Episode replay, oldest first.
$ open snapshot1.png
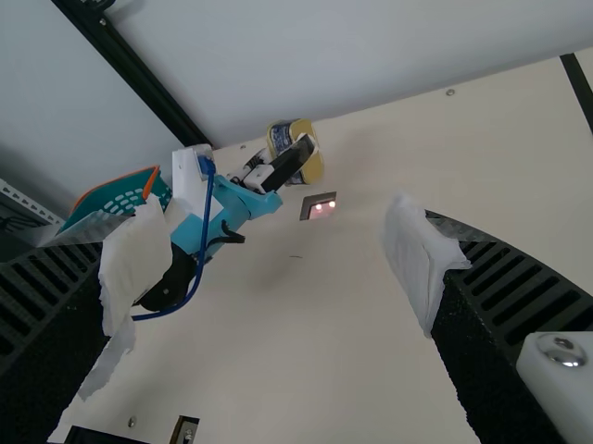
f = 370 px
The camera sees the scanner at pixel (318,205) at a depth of 61.6 cm.
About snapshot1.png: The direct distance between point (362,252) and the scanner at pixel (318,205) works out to 13.0 cm.
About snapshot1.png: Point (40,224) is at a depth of 128.2 cm.
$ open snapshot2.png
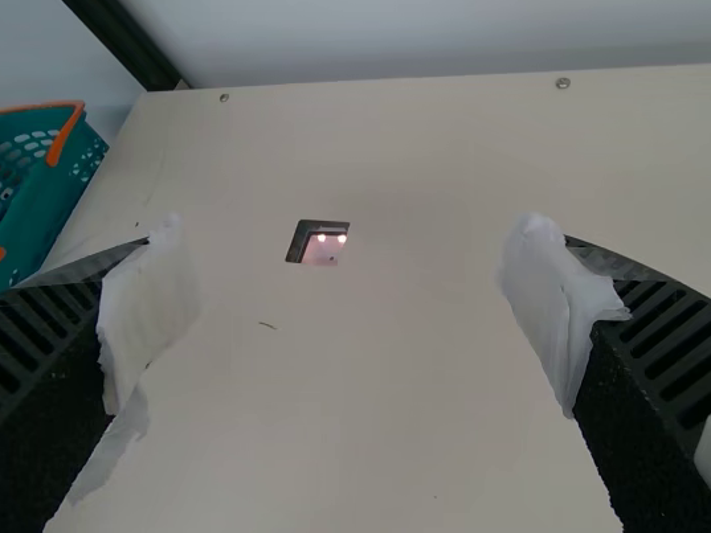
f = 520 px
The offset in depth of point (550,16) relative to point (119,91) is -35.7 cm.
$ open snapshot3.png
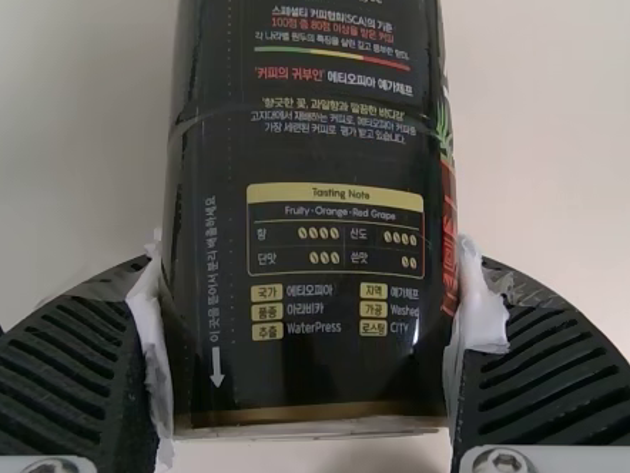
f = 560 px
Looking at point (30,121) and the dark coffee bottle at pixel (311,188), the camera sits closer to the dark coffee bottle at pixel (311,188).
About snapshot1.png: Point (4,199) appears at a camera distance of 116.7 cm.
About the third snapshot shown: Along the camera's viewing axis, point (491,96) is 22.1 cm out.
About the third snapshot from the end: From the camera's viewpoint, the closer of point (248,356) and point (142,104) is point (248,356).
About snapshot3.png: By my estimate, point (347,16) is 10.5 cm from the camera.
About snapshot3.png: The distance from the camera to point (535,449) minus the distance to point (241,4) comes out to -4.2 cm.
